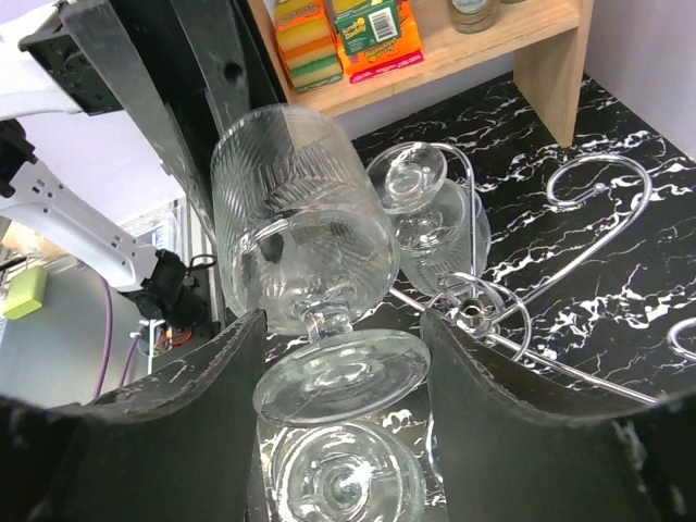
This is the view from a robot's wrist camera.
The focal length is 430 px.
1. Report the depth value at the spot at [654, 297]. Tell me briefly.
The distance between the lens and the spot at [654, 297] is 51.5 centimetres.
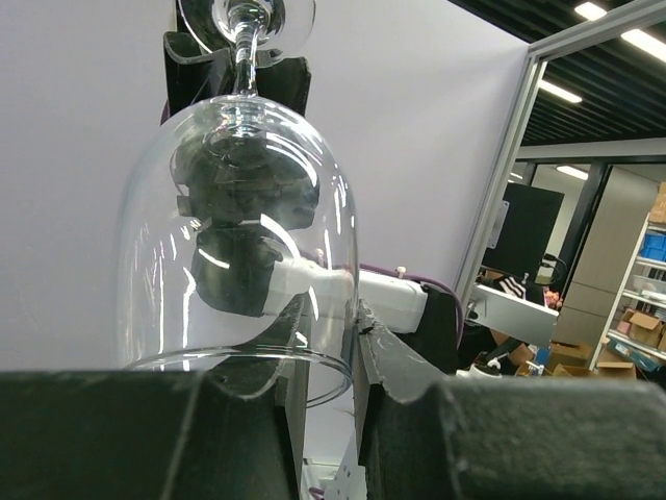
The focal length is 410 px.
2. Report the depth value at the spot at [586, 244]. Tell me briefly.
The distance between the lens and the spot at [586, 244] is 407.0 centimetres.
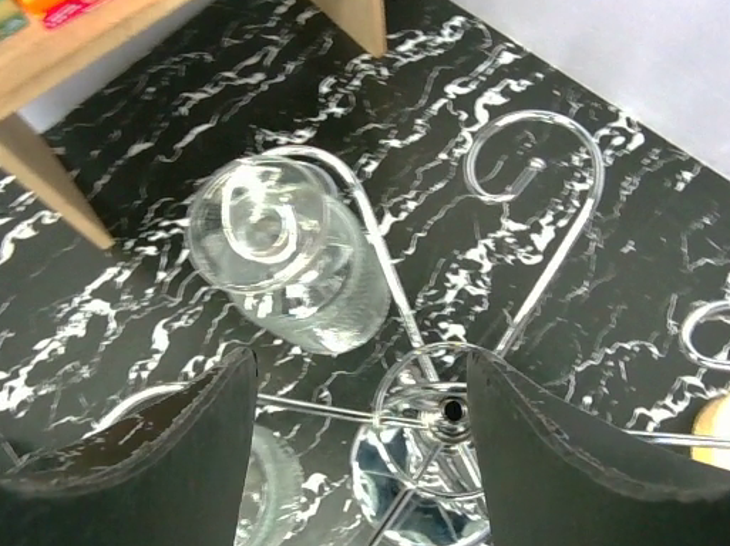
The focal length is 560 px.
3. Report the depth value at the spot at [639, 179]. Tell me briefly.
The distance between the lens and the spot at [639, 179] is 58.6 centimetres.
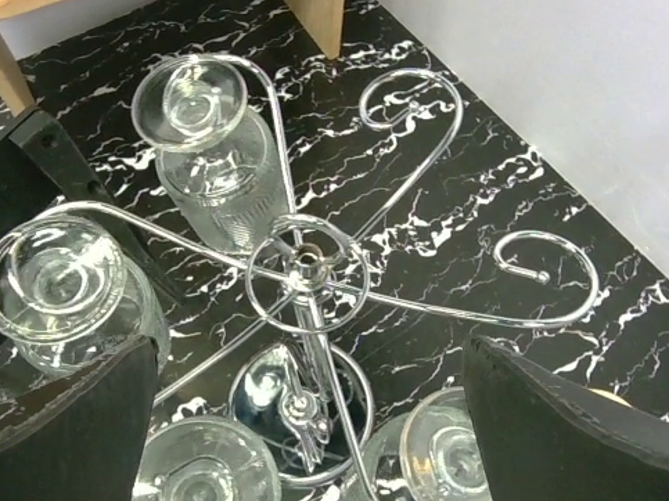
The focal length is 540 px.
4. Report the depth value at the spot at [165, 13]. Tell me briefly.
The distance between the lens and the spot at [165, 13] is 77.9 centimetres.
